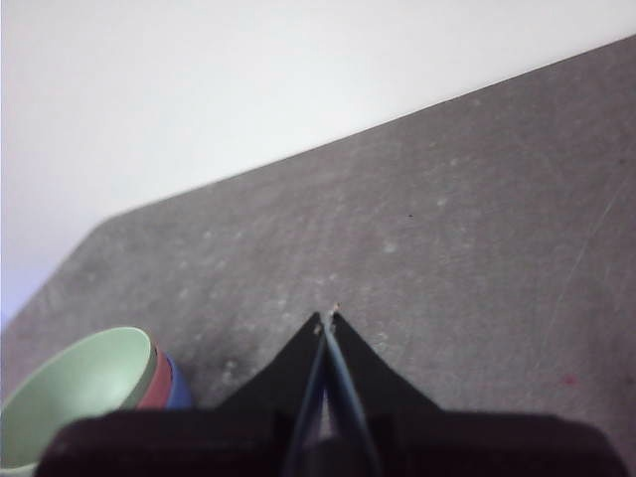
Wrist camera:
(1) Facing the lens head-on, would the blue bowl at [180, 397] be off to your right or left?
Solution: Right
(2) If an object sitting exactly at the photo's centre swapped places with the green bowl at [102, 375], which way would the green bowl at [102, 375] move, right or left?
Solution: Right
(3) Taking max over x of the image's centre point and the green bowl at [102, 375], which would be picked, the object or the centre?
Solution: The centre
